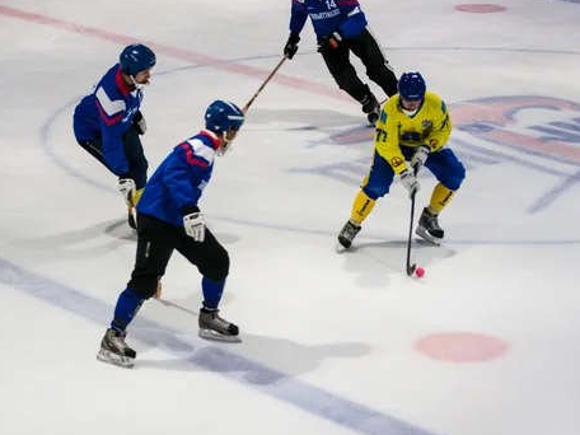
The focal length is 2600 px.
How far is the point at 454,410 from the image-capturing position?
10602 mm

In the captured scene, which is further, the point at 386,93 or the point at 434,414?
the point at 386,93

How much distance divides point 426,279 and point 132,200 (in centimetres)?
176

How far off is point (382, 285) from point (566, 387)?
7.90 ft

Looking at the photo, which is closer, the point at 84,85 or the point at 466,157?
the point at 466,157

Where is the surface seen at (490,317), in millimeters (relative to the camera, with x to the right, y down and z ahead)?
(954, 476, 12407)

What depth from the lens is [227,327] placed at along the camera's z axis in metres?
11.9

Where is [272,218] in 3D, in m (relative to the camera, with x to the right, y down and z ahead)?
(-0.10, 0.00, 15.12)

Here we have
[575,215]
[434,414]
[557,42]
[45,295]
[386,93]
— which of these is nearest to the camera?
[434,414]

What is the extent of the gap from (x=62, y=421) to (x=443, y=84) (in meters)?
10.7

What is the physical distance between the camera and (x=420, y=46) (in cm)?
2327

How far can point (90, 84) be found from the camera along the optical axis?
20642 millimetres

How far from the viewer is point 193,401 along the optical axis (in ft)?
35.4

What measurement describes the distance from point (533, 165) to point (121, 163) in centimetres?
421

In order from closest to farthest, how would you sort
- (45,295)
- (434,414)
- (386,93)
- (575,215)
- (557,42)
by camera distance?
(434,414)
(45,295)
(575,215)
(386,93)
(557,42)

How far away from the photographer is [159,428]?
1036cm

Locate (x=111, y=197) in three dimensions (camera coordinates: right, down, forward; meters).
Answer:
(-1.09, -0.12, 15.83)

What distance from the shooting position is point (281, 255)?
46.0 ft

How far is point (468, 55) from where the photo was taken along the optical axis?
2255 centimetres

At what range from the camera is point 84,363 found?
11.4 meters

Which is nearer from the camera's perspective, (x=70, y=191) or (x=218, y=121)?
(x=218, y=121)

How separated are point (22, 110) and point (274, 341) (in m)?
7.78

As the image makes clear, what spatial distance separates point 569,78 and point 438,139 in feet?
24.2
